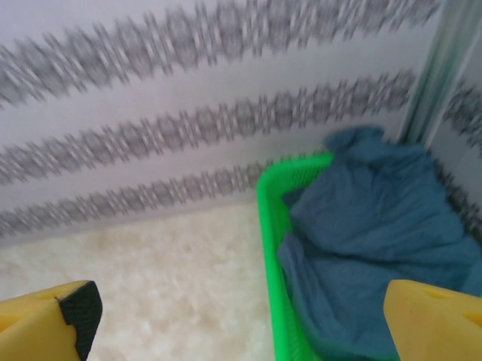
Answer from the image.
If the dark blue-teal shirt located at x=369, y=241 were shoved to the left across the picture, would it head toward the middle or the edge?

the middle

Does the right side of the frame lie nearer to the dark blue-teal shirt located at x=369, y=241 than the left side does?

yes

